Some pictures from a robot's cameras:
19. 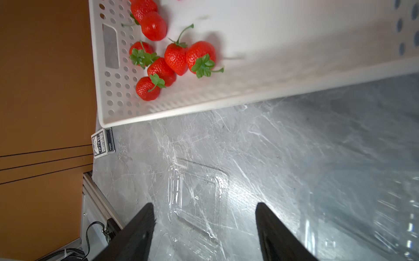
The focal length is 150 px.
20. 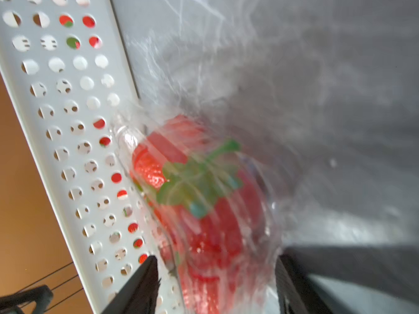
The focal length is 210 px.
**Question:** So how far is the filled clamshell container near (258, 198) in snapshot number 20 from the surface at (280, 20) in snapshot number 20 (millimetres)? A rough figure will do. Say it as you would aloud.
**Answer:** sixty-three millimetres

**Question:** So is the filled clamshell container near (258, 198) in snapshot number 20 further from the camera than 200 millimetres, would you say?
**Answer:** no

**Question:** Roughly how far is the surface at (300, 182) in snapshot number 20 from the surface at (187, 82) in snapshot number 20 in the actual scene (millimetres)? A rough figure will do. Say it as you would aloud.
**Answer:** seventy-seven millimetres

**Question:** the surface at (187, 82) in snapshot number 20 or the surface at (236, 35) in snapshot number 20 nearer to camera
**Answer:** the surface at (236, 35) in snapshot number 20

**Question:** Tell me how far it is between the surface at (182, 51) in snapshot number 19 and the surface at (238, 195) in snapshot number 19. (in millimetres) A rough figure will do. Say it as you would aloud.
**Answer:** two hundred seven millimetres

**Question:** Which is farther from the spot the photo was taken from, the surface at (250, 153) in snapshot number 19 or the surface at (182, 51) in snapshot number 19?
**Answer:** the surface at (182, 51) in snapshot number 19

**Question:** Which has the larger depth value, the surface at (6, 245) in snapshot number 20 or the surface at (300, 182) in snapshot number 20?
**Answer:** the surface at (6, 245) in snapshot number 20

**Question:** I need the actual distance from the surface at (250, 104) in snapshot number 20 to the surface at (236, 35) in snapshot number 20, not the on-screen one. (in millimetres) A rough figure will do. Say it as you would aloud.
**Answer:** twenty-five millimetres

